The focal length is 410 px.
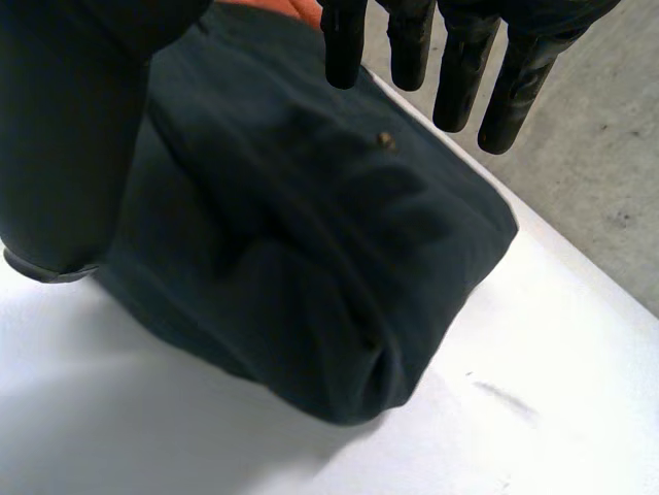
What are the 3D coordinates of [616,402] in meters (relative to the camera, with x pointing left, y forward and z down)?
(-0.207, 0.286, 0.113)

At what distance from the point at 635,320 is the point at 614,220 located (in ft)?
0.554

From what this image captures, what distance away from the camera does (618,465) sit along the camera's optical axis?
22.8cm

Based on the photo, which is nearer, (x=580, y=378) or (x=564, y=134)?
(x=580, y=378)

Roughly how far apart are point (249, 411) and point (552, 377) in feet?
0.712

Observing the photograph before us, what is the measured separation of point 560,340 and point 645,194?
0.398m

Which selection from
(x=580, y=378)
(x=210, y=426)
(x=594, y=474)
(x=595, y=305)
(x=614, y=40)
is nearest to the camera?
(x=210, y=426)

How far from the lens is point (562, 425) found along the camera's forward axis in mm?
228

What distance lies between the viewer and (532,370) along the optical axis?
0.254 metres

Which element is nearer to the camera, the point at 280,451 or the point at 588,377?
the point at 280,451

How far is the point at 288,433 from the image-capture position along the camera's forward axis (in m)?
0.135

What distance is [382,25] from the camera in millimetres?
789

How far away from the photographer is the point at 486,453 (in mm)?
178

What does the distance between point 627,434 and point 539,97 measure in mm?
537

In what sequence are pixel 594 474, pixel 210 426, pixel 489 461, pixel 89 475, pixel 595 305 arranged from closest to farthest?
pixel 89 475
pixel 210 426
pixel 489 461
pixel 594 474
pixel 595 305

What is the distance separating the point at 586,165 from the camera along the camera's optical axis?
0.608 meters

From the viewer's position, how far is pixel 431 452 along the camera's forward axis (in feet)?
0.528

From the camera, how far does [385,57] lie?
793 mm

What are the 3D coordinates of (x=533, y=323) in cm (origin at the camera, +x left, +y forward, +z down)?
(-16.0, 31.0, 6.1)

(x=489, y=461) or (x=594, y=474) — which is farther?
(x=594, y=474)

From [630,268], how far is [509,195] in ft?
0.655

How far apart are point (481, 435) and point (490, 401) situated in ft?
0.091

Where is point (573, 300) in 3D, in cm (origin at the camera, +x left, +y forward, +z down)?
(-24.9, 40.6, 5.7)
